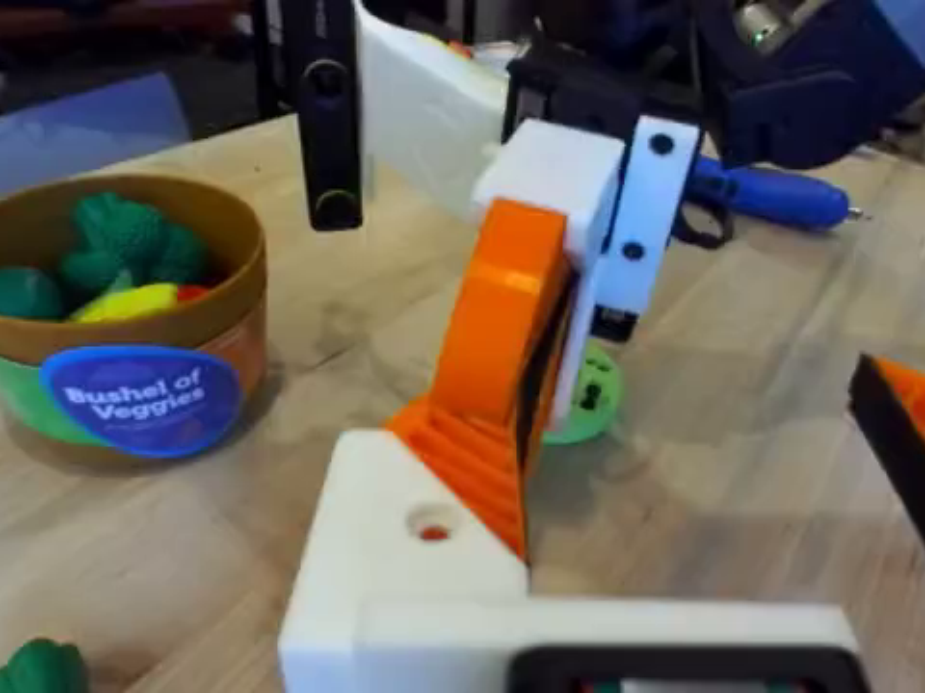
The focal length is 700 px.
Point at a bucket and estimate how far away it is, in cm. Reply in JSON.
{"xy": [128, 387], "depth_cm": 30.4}
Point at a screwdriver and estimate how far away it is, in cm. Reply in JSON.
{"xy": [794, 201], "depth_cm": 64.4}
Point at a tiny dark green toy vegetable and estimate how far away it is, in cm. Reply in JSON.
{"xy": [16, 291], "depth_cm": 30.5}
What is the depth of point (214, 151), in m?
0.638
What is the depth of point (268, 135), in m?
0.679
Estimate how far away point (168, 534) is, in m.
0.321
